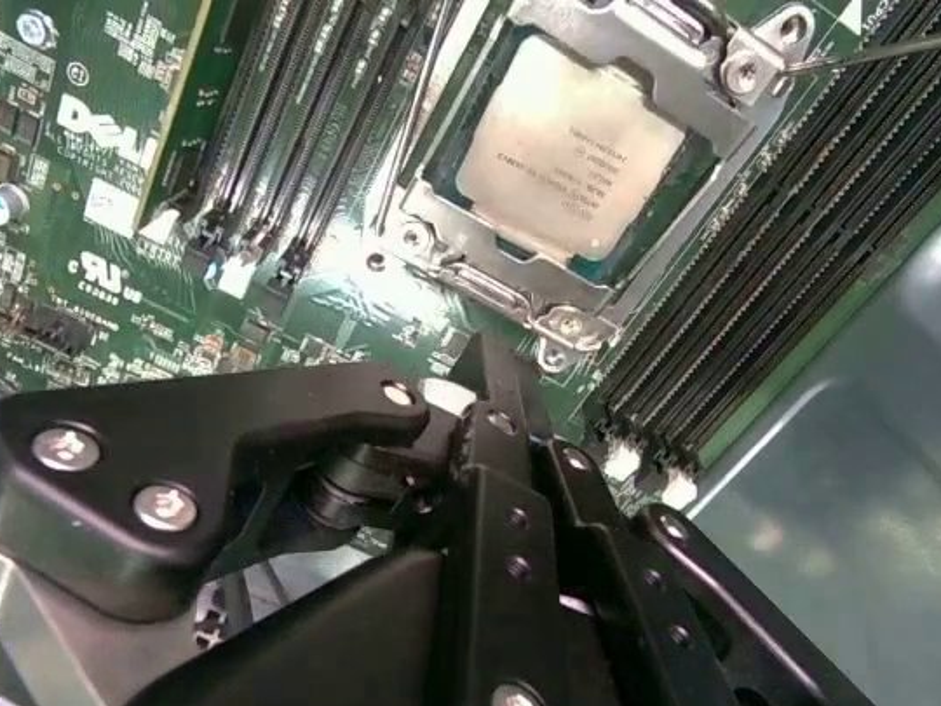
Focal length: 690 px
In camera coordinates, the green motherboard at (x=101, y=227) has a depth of 0.18 meters.
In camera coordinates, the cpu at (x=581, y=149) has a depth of 0.16 meters.
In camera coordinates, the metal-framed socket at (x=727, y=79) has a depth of 0.15 meters.
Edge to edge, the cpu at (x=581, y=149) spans 0.04 meters.
